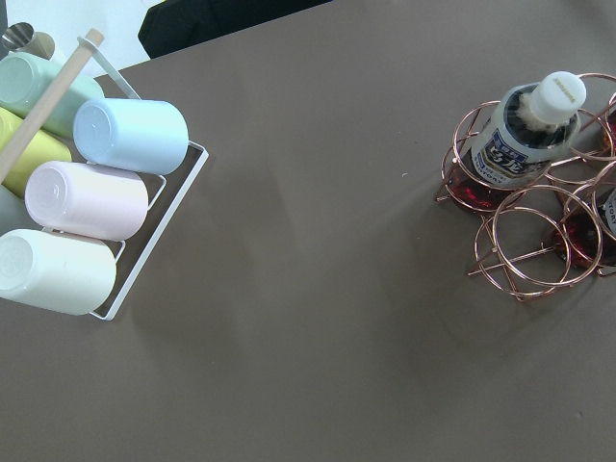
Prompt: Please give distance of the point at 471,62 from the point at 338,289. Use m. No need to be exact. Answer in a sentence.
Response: The actual distance between the point at 471,62 and the point at 338,289 is close to 0.33 metres.

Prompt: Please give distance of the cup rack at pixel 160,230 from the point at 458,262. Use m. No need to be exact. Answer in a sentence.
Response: The actual distance between the cup rack at pixel 160,230 and the point at 458,262 is close to 0.34 metres.

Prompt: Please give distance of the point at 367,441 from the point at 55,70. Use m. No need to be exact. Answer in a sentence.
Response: The actual distance between the point at 367,441 and the point at 55,70 is close to 0.46 metres.

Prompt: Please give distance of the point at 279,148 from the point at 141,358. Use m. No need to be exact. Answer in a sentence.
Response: The actual distance between the point at 279,148 and the point at 141,358 is close to 0.29 metres.

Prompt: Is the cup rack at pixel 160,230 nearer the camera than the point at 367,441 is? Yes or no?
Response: no

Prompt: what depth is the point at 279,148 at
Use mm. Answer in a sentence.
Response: The z-distance from the camera to the point at 279,148 is 543 millimetres.

